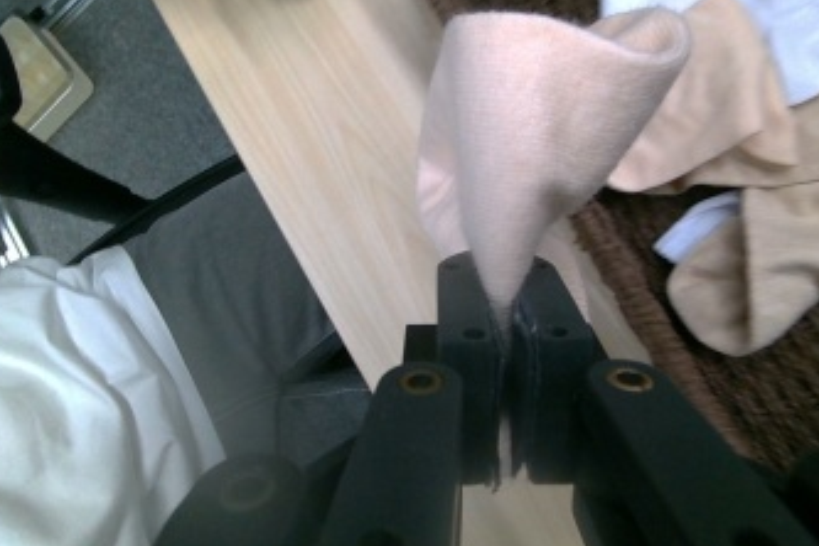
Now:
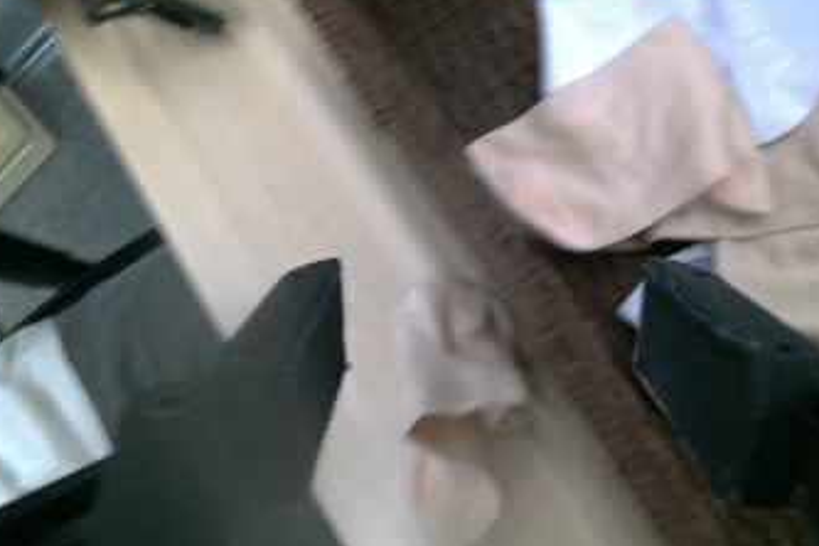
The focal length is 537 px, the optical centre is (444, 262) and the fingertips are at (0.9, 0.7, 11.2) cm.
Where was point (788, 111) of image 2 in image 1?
[818, 77]
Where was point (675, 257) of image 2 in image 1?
[705, 203]
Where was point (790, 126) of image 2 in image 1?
out of view
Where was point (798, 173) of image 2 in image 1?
out of view
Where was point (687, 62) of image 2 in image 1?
[732, 29]
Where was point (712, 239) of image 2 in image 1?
[741, 187]
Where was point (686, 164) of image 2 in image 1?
[723, 120]
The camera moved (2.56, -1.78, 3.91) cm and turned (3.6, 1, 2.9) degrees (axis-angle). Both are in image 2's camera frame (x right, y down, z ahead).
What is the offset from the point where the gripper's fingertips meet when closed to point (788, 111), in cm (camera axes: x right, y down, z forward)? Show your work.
Same point in image 1: (818, 77)
Lens distortion: small, but the point shifts too little to triangulate reliably
Depth ≈ 22.2 cm
Right of the camera ≈ 14.4 cm
Down from the camera ≈ -6.3 cm
From the fingertips = (right, down, depth) - fingertips = (14.4, -6.3, 22.2) - (0.9, 0.7, 11.2) = (13.5, -7.0, 11.0) cm
If I closed now, would that point be between the fingertips? no
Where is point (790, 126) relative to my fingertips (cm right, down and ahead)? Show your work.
Same point in image 1: out of view, so can't triangulate
Depth ≈ 22.1 cm
Right of the camera ≈ 14.4 cm
Down from the camera ≈ -5.7 cm
From the fingertips = (right, down, depth) - fingertips = (14.4, -5.7, 22.1) - (0.9, 0.7, 11.2) = (13.5, -6.4, 10.9) cm
If I closed now, would that point be between the fingertips? no
